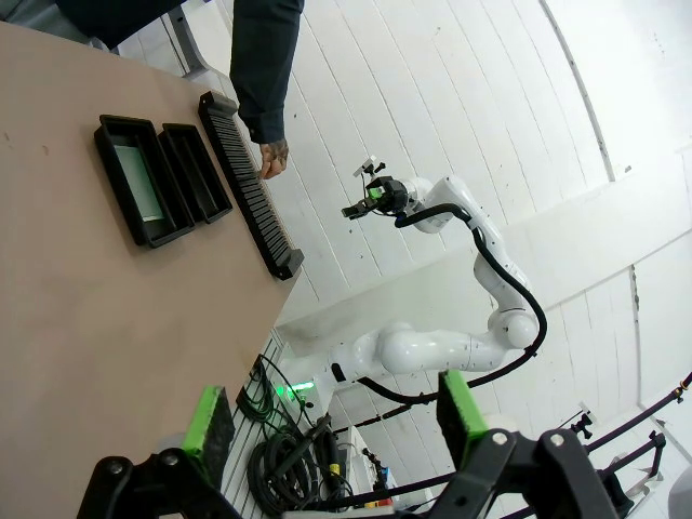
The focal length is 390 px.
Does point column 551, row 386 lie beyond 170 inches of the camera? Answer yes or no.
no
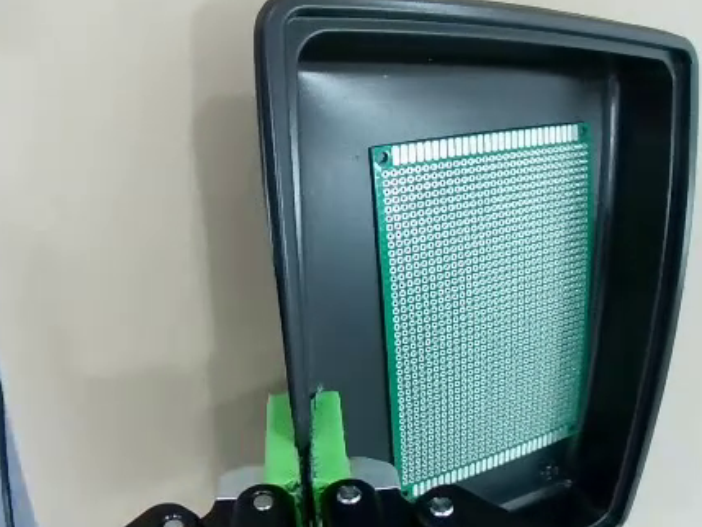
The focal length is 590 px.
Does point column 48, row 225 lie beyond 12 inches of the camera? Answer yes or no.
no
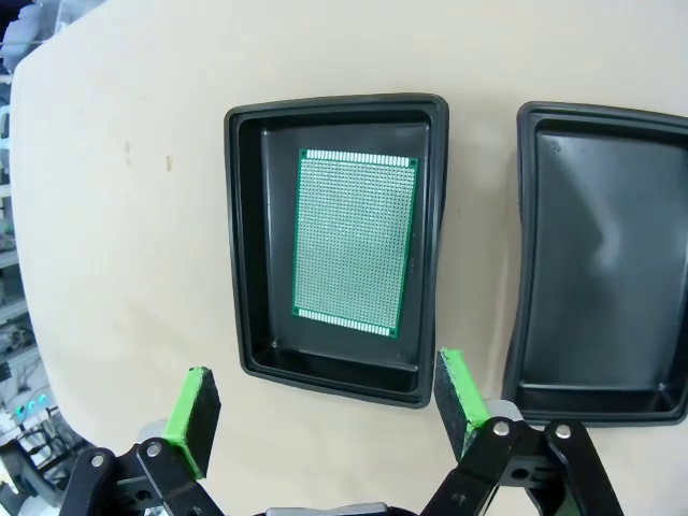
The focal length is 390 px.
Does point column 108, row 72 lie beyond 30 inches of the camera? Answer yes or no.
no
